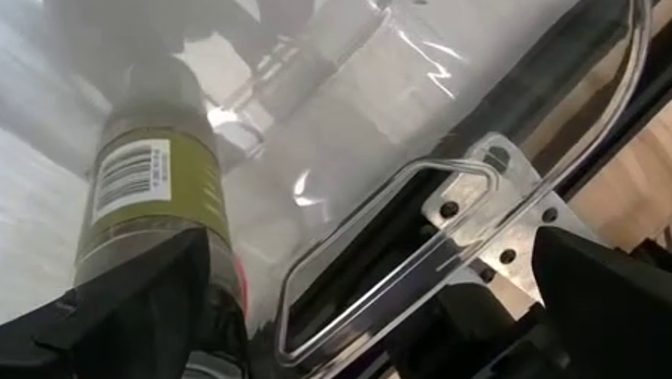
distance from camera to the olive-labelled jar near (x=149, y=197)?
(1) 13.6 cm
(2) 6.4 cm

(1) 13.6 cm

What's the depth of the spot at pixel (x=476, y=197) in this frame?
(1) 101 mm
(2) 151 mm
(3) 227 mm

(3) 227 mm

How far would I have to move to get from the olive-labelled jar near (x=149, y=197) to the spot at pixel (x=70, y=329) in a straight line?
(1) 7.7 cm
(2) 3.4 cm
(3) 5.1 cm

(1) 7.7 cm

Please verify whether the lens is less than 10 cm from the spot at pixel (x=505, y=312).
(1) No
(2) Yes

(1) No

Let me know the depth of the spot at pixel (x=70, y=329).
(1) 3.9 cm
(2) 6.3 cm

(2) 6.3 cm

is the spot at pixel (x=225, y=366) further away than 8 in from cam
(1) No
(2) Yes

(1) No

